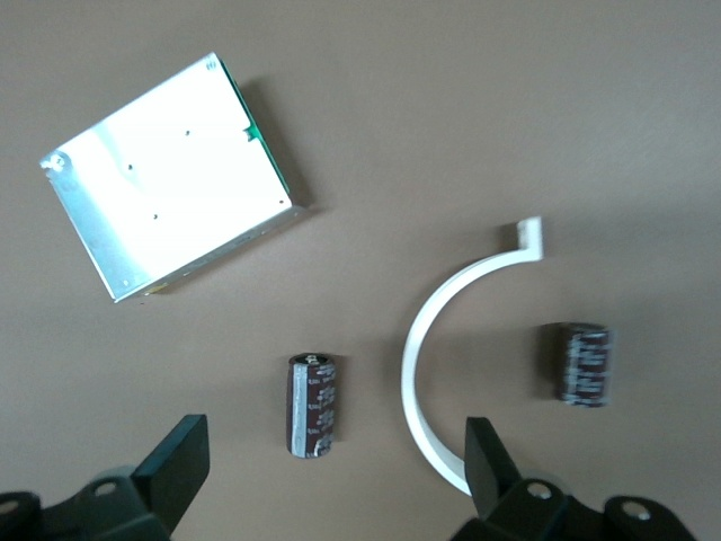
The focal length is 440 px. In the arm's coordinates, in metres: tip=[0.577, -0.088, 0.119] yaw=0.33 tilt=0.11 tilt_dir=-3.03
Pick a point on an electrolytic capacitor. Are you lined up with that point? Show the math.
Electrolytic capacitor: at (312, 405)
Going straight down, the gripper lands at: (370, 354)
Gap right in the picture ≈ -0.034 m
Gap up in the picture ≈ -0.026 m
Picture right, in the arm's axes = (cos(yaw), sin(yaw)) = (cos(0.33), sin(0.33)) = (0.946, 0.324)
Picture up, in the arm's axes = (-sin(yaw), cos(yaw)) = (-0.324, 0.946)
Move = gap right · picture right + gap up · picture up = -0.034 · (0.946, 0.324) + (-0.026) · (-0.324, 0.946) = (-0.024, -0.036) m
New position = tip + move = (0.577, -0.088) + (-0.024, -0.036) = (0.553, -0.124) m
Distance to move = √((-0.024)² + (-0.036)²) = 0.043 m
Lined up (within 0.02 m)? 0.043 ≥ 0.02, so no
